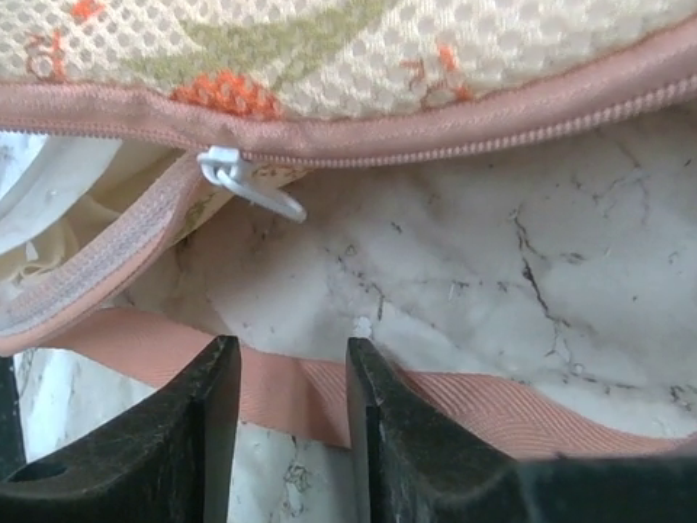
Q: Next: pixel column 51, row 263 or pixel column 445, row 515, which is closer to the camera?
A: Closer: pixel column 445, row 515
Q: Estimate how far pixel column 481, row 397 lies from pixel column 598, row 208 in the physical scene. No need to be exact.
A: It's about 0.05m.
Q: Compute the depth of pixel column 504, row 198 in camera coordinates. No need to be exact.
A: It's roughly 0.15m from the lens.
